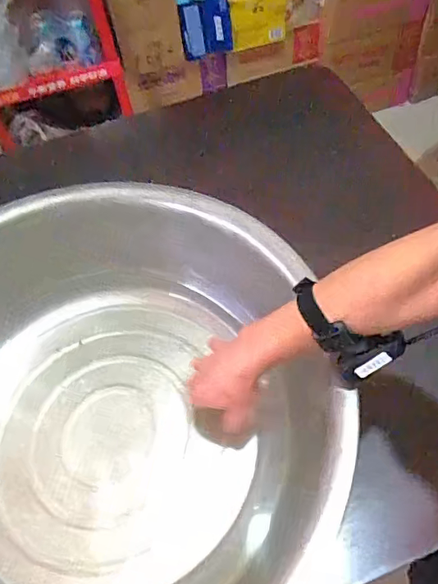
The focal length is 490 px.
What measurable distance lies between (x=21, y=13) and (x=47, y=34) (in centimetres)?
8.9

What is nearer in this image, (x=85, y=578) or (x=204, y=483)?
(x=85, y=578)

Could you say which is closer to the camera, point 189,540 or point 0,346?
point 189,540

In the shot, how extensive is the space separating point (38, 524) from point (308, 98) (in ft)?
3.343

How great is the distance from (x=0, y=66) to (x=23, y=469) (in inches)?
48.88

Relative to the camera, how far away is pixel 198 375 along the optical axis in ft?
2.081

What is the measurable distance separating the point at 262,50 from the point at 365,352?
61.09 inches

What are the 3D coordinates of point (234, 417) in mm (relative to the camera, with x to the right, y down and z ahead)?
(19, 147, 585)

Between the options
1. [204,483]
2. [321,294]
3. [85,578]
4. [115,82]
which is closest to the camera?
[321,294]

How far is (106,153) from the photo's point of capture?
1.748 metres

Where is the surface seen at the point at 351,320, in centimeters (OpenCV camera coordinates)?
(12.2, 2.6, 45.1)

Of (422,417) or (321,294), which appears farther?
(422,417)

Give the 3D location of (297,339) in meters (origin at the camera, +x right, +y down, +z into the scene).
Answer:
(0.078, 0.047, 0.490)

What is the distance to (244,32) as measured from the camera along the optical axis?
167.9 centimetres

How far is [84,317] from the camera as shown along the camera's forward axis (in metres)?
0.783

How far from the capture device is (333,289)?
459 millimetres

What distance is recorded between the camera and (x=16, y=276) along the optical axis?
2.418 ft

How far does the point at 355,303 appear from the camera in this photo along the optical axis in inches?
17.36

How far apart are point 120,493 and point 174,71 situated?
1.550 meters

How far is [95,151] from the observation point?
1737 millimetres

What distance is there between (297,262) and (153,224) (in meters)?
0.249

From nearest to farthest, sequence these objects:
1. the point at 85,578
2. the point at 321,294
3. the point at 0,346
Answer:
the point at 321,294 < the point at 85,578 < the point at 0,346

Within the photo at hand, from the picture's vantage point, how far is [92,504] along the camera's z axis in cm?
64.9
